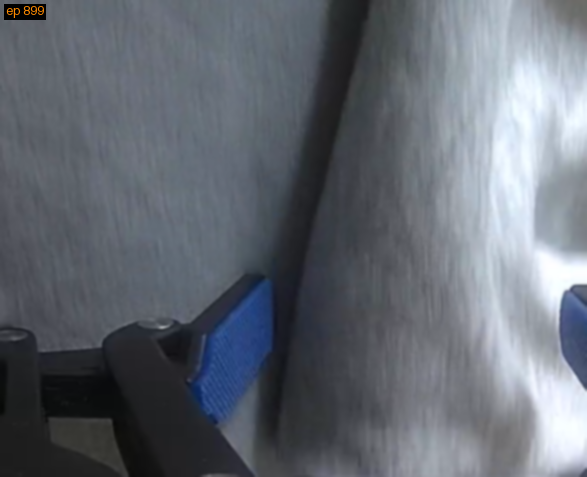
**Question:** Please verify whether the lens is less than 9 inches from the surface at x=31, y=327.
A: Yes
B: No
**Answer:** A

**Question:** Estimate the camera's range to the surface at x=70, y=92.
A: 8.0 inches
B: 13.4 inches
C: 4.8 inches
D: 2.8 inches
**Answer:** C

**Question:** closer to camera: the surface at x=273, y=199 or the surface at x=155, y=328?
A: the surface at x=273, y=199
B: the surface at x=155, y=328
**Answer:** B

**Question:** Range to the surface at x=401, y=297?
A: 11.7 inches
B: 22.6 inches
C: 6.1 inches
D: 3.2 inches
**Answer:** C

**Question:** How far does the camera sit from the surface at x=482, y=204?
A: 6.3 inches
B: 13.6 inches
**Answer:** A

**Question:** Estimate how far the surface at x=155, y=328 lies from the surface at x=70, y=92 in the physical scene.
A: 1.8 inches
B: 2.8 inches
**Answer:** A

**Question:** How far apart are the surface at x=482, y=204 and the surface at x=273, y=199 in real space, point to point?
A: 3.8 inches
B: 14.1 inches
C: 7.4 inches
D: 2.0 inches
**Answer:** D

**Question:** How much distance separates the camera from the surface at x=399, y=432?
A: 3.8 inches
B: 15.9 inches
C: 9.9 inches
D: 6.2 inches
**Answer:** D

